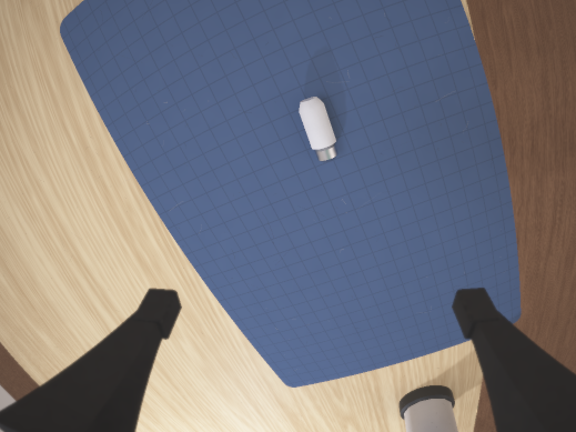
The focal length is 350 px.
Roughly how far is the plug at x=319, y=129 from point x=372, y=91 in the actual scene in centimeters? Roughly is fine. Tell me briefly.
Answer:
It comes to 6 centimeters.
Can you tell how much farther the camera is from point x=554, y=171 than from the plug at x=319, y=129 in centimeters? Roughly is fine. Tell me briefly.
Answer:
About 88 centimeters.
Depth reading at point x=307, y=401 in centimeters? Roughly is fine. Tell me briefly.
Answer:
50 centimeters, roughly.
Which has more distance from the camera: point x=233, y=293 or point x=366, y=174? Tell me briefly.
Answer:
Point x=233, y=293 is farther.
